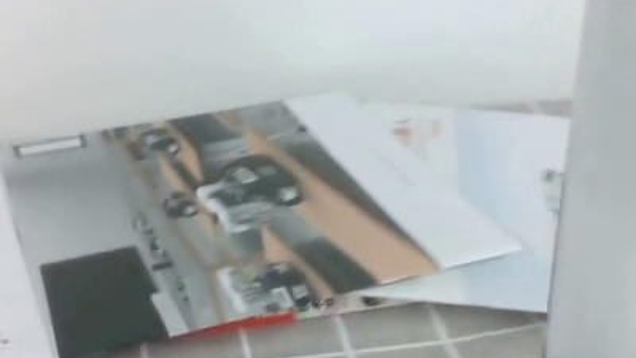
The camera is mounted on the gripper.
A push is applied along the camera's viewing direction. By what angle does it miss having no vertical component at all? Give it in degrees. 34°
